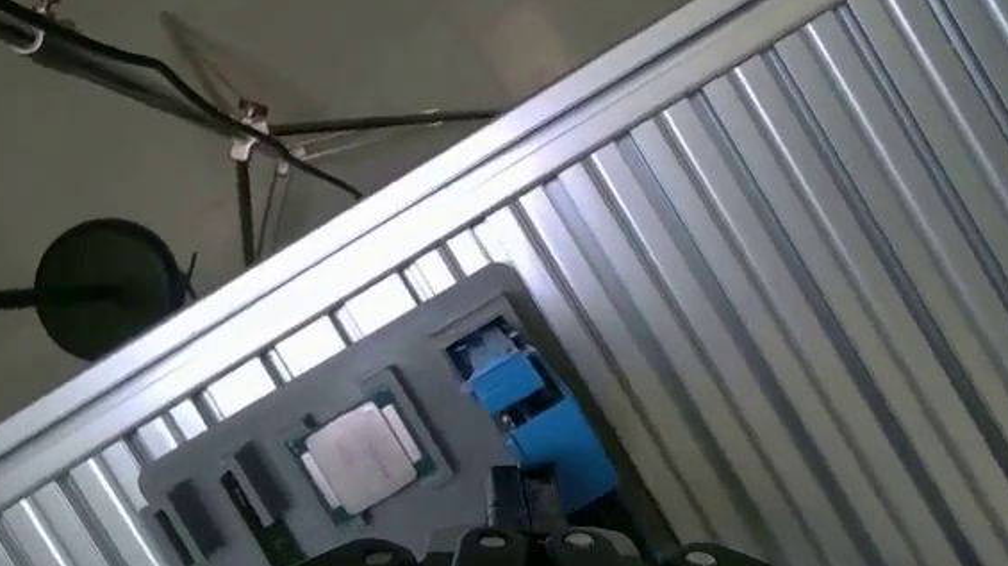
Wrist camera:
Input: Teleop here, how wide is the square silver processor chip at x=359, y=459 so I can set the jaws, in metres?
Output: My estimate is 0.050 metres.
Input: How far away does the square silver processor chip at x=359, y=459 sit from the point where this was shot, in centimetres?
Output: I'd say 32.3 centimetres.
